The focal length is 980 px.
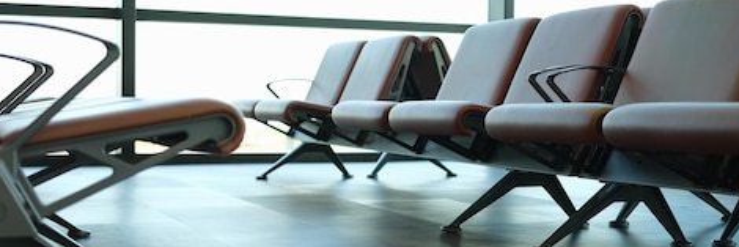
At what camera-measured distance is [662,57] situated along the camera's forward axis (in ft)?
9.82

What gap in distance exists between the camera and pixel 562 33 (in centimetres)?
349

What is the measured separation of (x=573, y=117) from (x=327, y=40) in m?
4.83

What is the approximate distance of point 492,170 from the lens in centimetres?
642

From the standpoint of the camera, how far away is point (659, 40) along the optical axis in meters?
3.05

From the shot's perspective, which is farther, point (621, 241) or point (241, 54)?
point (241, 54)

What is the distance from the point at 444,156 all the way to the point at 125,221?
1.16m

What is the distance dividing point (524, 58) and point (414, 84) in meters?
1.44

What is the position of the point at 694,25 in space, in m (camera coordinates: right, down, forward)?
(0.96, -0.29, 2.95)

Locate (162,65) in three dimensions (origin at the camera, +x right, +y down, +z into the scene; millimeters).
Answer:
(-1419, -400, 6714)

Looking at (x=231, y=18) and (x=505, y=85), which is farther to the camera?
(x=231, y=18)

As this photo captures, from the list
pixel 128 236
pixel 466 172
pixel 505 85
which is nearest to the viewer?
pixel 128 236

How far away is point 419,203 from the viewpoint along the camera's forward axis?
13.9 feet

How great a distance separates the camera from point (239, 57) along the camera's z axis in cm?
693

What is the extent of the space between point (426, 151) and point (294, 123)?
139 cm

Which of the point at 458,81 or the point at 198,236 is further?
the point at 458,81

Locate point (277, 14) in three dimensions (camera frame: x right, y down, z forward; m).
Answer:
(-0.65, -0.76, 6.91)

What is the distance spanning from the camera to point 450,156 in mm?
3512

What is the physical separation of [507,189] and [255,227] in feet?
2.79

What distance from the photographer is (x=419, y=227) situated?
3.40 meters

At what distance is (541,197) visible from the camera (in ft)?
15.1

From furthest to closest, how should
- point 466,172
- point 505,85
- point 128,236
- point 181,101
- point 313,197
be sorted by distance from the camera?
point 466,172, point 313,197, point 505,85, point 128,236, point 181,101

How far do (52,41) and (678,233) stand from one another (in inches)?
181
